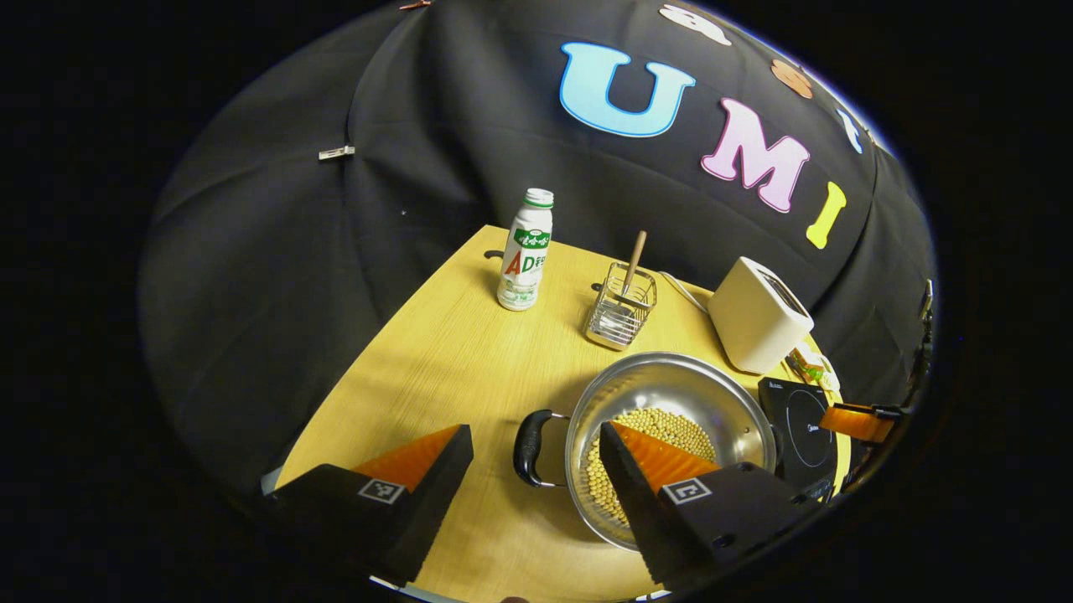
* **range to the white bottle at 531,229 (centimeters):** 33.8
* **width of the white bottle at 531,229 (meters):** 0.056
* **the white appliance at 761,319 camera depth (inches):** 14.3
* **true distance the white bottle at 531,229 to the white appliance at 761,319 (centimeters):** 42.9
